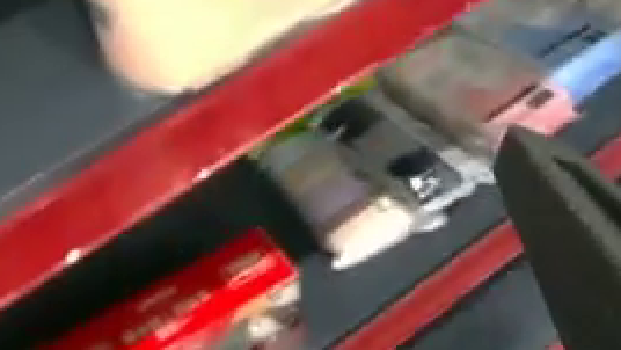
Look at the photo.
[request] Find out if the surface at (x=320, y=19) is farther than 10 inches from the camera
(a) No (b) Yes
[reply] (b)
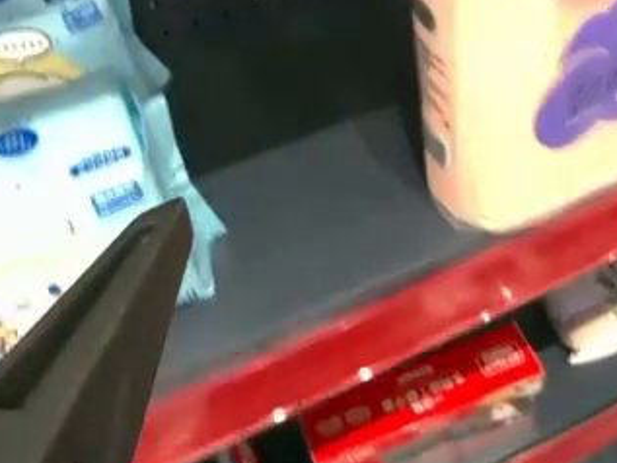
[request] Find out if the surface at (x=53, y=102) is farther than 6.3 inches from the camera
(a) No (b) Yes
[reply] (b)
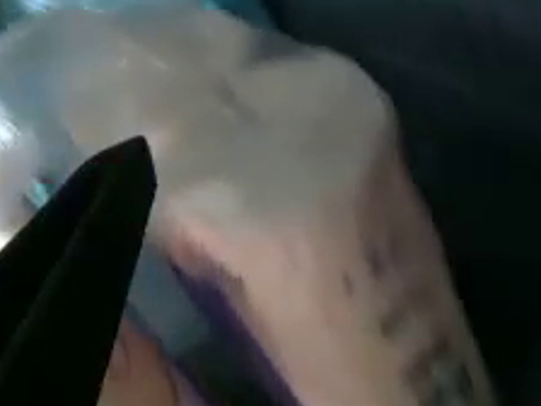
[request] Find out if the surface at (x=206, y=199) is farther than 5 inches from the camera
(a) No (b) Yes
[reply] (b)
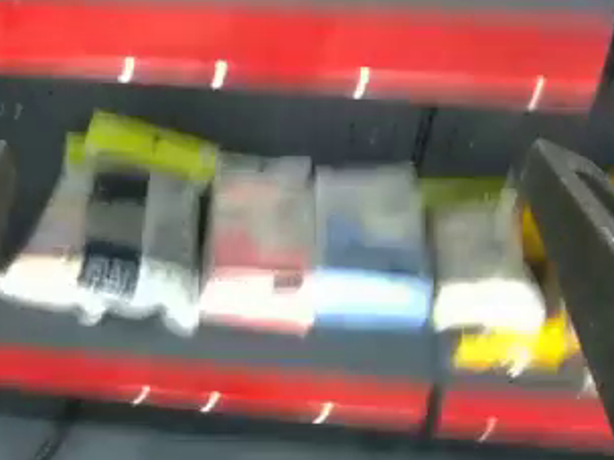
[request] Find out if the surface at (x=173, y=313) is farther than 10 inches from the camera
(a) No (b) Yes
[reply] (b)
